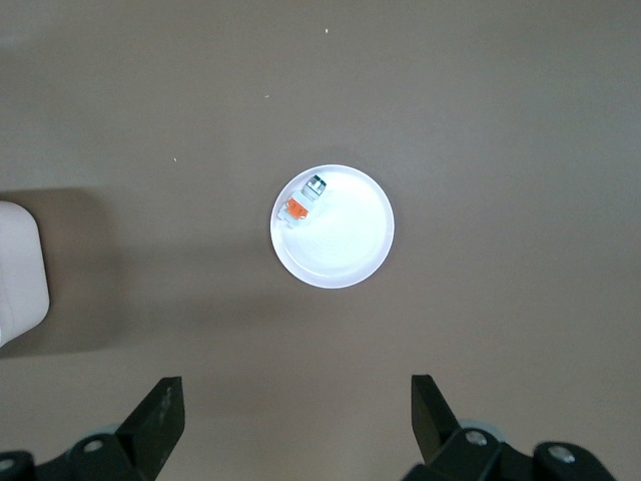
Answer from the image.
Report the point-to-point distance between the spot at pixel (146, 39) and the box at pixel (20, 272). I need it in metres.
0.375

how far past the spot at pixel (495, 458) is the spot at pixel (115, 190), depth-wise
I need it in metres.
0.489

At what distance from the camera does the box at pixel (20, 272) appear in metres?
0.528

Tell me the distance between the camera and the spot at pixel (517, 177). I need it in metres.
0.591

